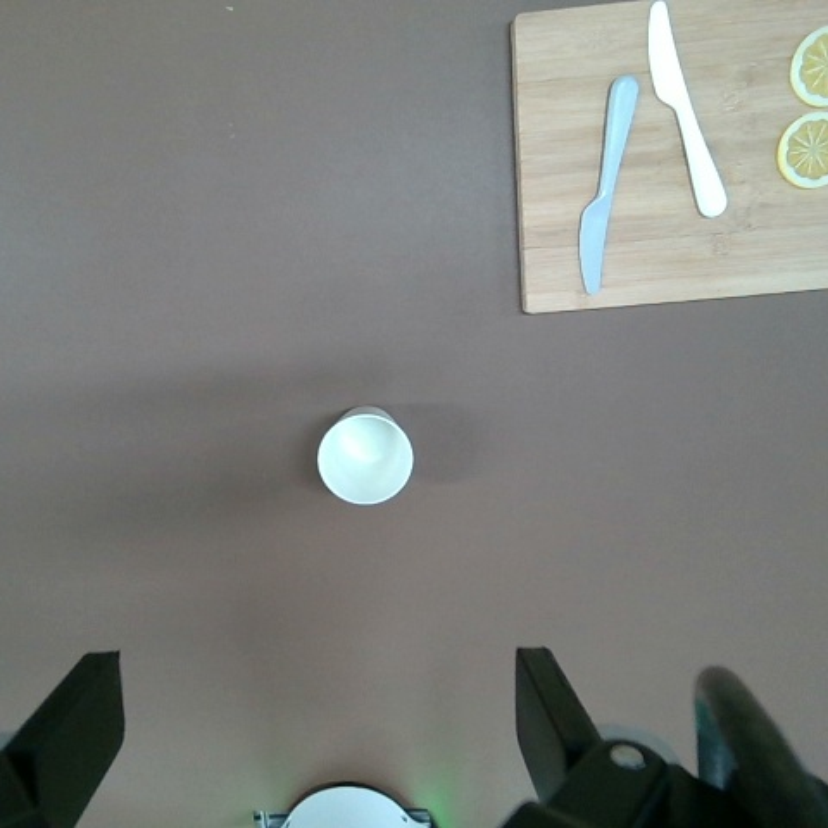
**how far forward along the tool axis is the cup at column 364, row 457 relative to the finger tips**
Roughly 41.4 centimeters

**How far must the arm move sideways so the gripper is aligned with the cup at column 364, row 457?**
1.6 centimeters right

